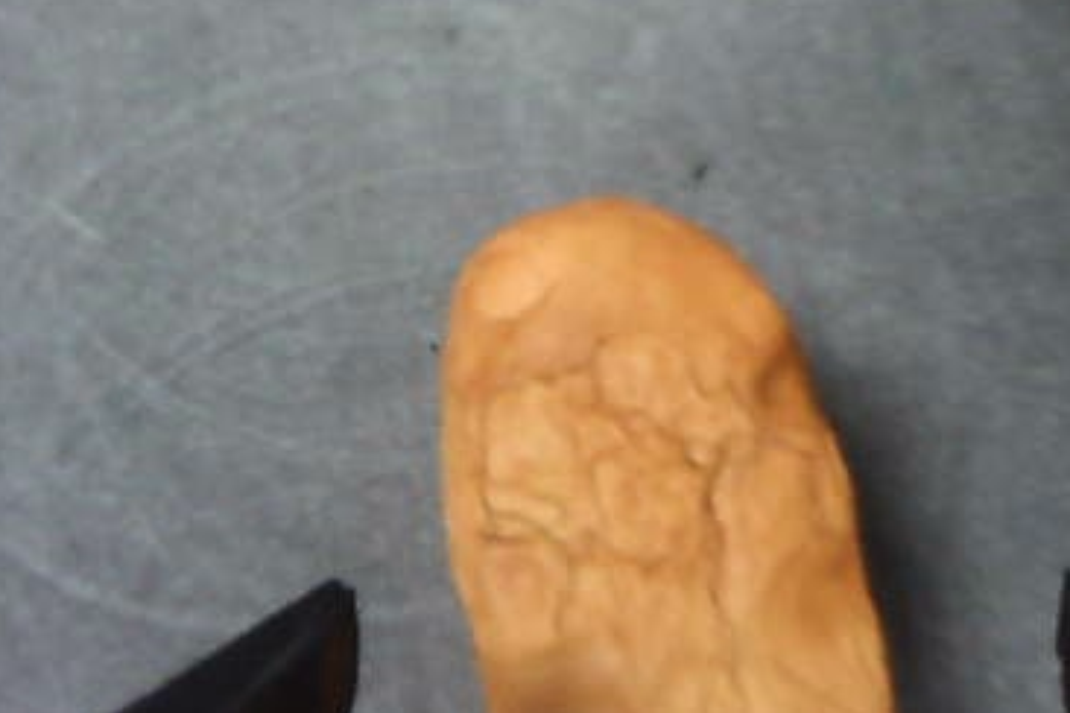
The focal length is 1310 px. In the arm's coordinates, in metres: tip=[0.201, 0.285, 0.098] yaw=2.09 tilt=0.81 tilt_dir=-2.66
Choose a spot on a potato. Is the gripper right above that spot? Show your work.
Potato: at (662, 556)
Spot straight below the gripper: (704, 670)
Error right in the image ≈ -0.004 m
Error up in the image ≈ 0.013 m
Image right, in the arm's axes = (cos(yaw), sin(yaw)) = (cos(2.09), sin(2.09)) = (-0.496, 0.868)
Image up, in the arm's axes = (-sin(yaw), cos(yaw)) = (-0.868, -0.496)
Move = error right · image right + error up · image up = -0.004 · (-0.496, 0.868) + 0.013 · (-0.868, -0.496) = (-0.009, -0.010) m
Goal = tip + move = (0.201, 0.285) + (-0.009, -0.010) = (0.192, 0.275) m
Distance to move = √((-0.009)² + (-0.010)²) = 0.013 m
Lined up (within 0.02 m)? 0.013 < 0.02, so yes
